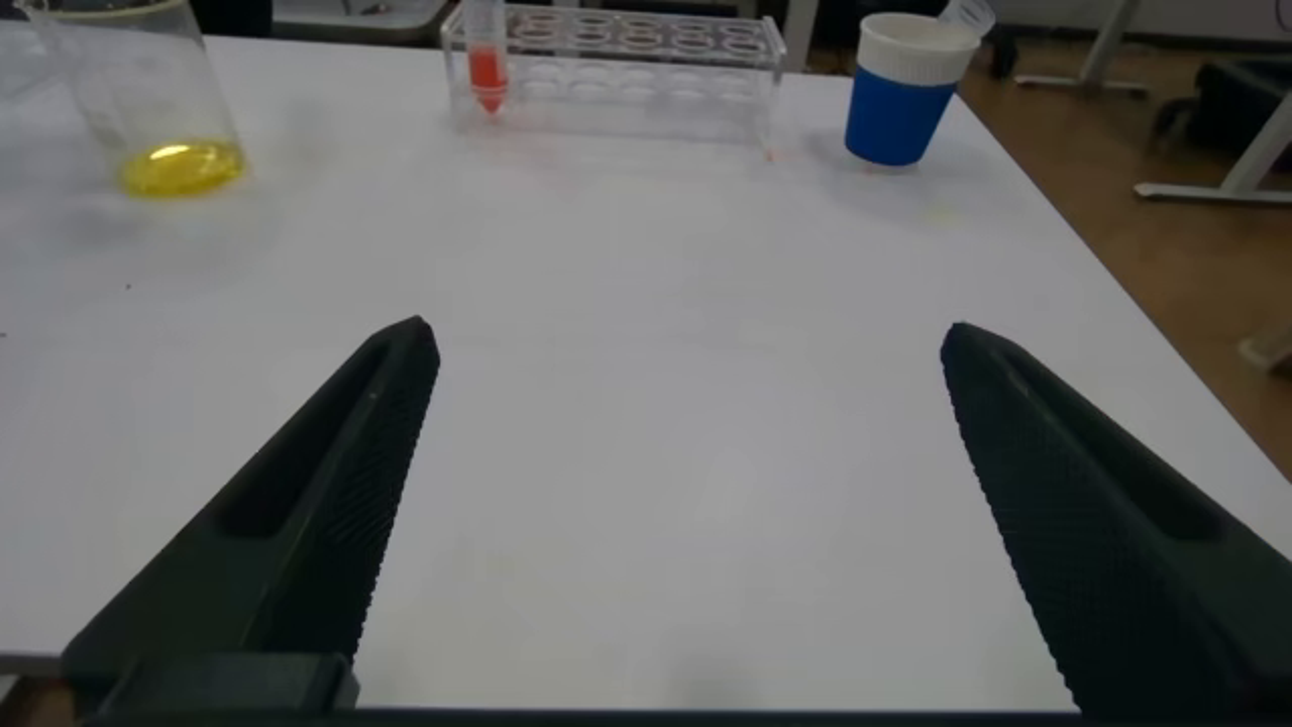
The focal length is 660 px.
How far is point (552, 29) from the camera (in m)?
0.500
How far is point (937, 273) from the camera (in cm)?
40.2
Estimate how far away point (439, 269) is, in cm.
37.6
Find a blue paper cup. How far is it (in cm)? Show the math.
Pixel: (917, 49)
Edges: (854, 82), (950, 98)
Span in the image = √((950 − 854)² + (98 − 82)²) = 97 px
Physical span ≈ 6.5 cm
Depth = focal length × physical span / span in the image = 660 × 6.5 / 97 = 44.2 cm
